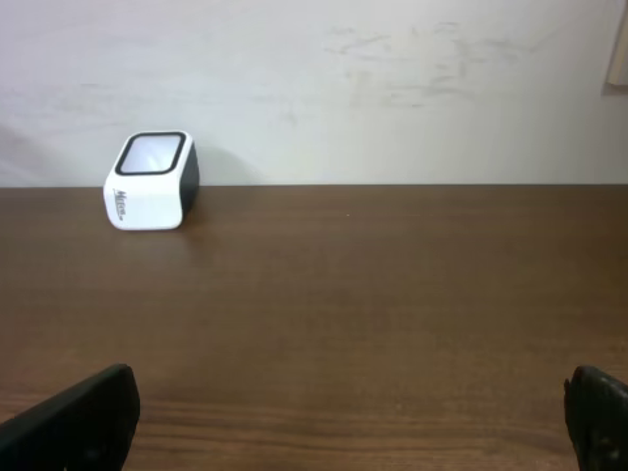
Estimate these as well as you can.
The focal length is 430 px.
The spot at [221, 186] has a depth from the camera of 64.7 centimetres.
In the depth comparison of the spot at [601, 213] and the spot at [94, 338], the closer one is the spot at [94, 338].
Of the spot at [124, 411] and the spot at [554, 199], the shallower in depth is the spot at [124, 411].
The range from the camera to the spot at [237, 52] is 55.9 centimetres.
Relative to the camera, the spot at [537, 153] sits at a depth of 58.3 centimetres.
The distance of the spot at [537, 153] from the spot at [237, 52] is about 43.6 centimetres.
